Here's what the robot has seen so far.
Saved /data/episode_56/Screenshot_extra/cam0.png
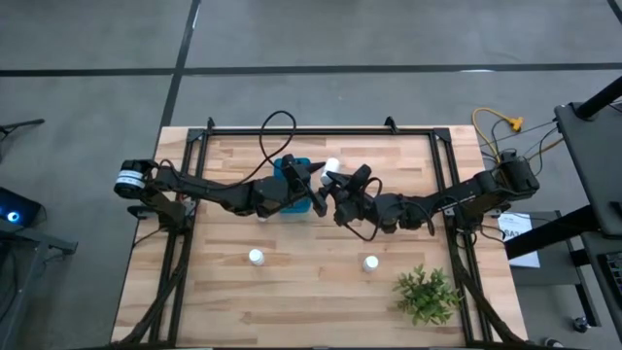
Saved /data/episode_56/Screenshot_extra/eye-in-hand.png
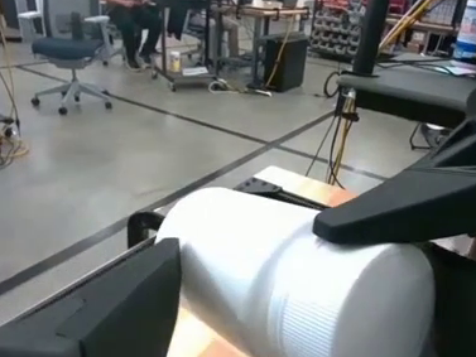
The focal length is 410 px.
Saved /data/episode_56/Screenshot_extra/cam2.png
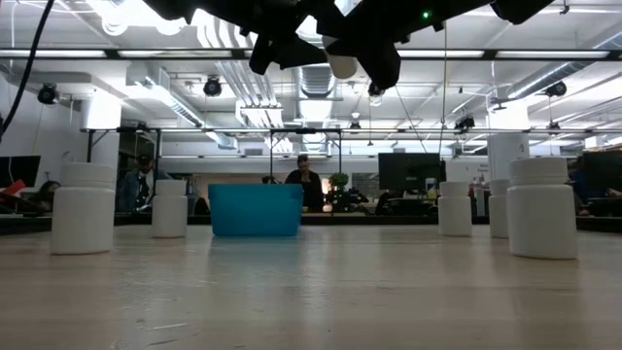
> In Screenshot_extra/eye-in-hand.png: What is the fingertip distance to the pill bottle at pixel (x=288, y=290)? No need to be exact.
Around 28 millimeters, I'd say.
